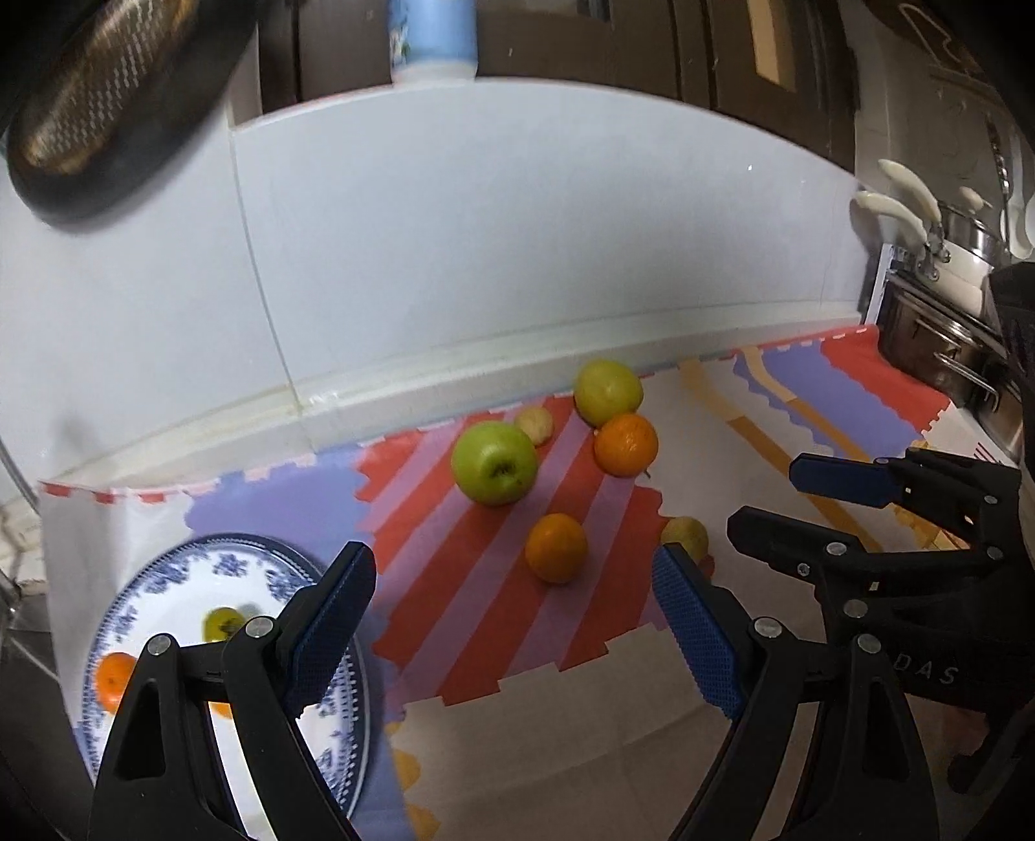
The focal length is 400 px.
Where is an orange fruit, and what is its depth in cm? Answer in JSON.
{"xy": [555, 544], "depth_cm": 18.3}
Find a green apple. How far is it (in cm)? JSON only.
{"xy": [493, 462], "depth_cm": 21.3}
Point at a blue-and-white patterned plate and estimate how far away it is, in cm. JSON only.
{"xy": [250, 573], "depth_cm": 18.5}
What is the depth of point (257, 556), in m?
0.192
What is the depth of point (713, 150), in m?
0.231
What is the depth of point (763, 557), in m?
0.114
